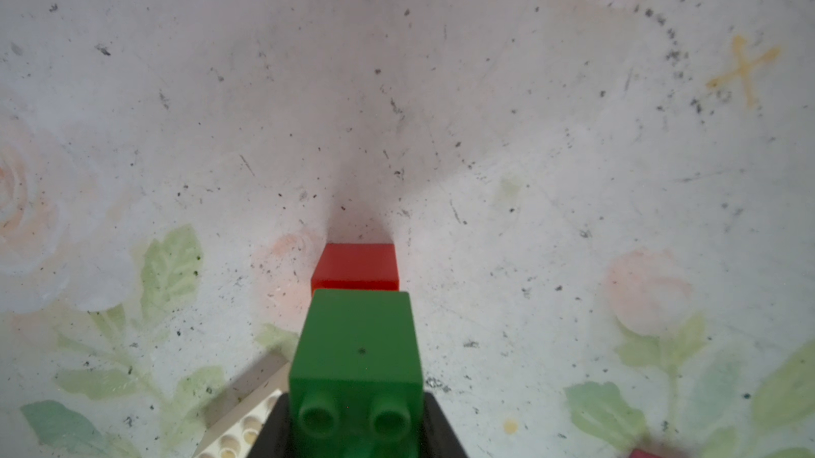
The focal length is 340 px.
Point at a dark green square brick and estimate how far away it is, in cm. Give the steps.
Location: (357, 378)
Edge pixels: (290, 389), (422, 393)
Span in pixels = √((422 - 290)² + (393 - 389)²) = 132 px
Real span ≈ 3.1 cm
Distance = focal length · real span / span in pixels = 340 · 3.1 / 132 = 8.0 cm
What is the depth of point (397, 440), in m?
0.08
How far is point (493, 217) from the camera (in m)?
0.15
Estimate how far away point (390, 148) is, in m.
0.15
